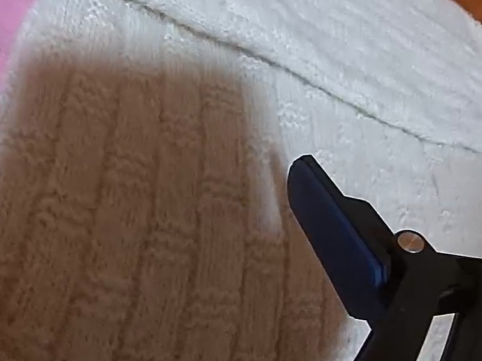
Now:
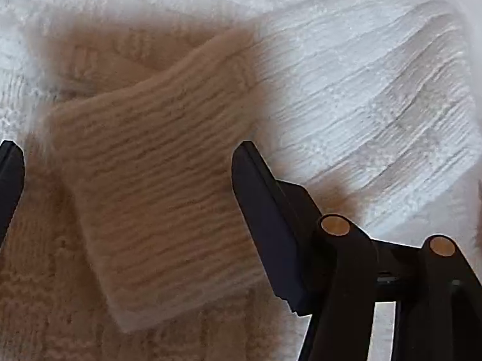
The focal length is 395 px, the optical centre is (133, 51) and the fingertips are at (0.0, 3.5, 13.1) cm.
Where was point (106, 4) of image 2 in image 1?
[347, 35]
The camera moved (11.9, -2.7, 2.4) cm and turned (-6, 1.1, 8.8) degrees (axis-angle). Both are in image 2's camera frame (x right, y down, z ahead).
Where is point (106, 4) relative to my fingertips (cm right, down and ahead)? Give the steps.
In image 1: (347, 35)
Lens distortion: too large to triangulate
Estimated depth ≈ 16.5 cm
Right of the camera = (x - centre x) × depth / focal length = (106 - 133) × 16.5 / 395 = -1.1 cm
Down from the camera = (y - centre y) × depth / focal length = (4 - 51) × 16.5 / 395 = -2.0 cm
Offset = (right, down, depth) - fingertips = (-1.1, -2.0, 16.5) - (0.0, 3.5, 13.1) = (-1.1, -5.5, 3.4) cm
Between the fingers? no
